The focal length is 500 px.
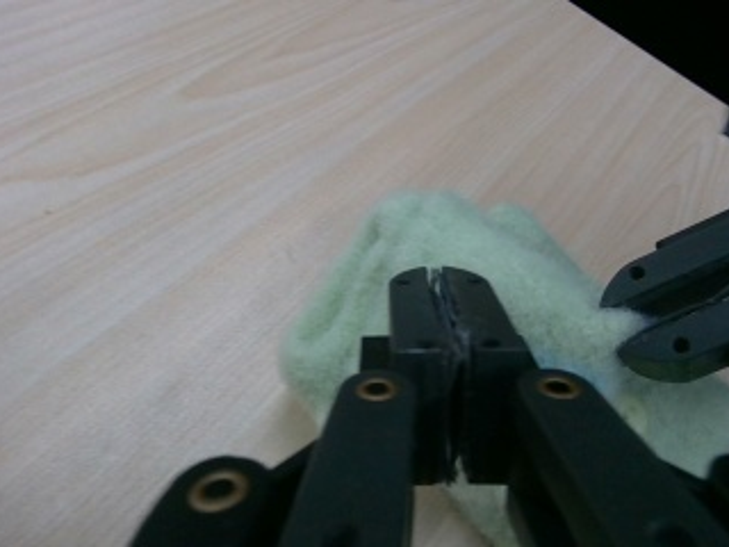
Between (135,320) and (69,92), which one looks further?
(69,92)

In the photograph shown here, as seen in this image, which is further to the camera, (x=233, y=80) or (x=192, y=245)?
(x=233, y=80)

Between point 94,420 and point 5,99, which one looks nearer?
point 94,420

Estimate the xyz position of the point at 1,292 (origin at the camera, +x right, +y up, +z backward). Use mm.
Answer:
(-104, -6, -149)

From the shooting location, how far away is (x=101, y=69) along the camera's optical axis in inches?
8.02

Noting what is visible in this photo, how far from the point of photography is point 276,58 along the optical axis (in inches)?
9.15

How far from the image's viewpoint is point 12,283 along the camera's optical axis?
151 millimetres

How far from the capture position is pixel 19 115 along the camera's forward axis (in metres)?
0.183

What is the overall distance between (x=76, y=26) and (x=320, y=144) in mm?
113

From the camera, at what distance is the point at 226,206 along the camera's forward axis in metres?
0.183

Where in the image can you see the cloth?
(449, 229)

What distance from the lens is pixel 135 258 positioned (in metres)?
0.164

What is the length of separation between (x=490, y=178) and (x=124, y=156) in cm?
14.9

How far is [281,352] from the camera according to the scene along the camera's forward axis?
0.155 m

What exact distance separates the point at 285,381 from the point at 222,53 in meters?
0.156

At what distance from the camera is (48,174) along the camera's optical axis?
0.173m

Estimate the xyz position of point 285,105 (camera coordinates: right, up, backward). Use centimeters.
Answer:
(-3.4, 7.3, -21.7)

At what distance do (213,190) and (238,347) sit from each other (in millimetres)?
63
